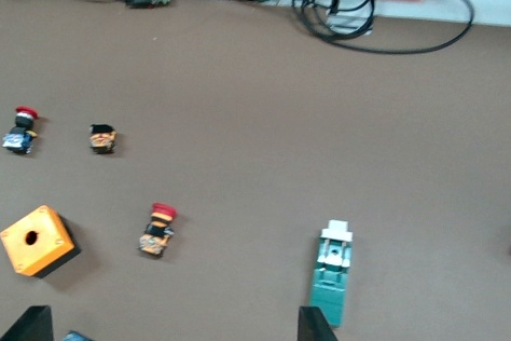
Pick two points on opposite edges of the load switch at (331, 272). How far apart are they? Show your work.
Physical span: about 4.7 cm
Endpoints: (312, 270), (348, 275)
Span in the image = sqrt((348 - 312)^2 + (275 - 270)^2) = 36 px
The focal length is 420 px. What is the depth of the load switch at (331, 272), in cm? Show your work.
Distance = focal length * physical span / span in the image = 420 * 4.7 / 36 = 54.8 cm
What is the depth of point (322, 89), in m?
0.697
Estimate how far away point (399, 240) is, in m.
0.591
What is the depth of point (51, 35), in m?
0.831
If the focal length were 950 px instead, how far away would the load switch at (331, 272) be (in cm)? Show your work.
Distance = focal length * physical span / span in the image = 950 * 4.7 / 36 = 124.0 cm
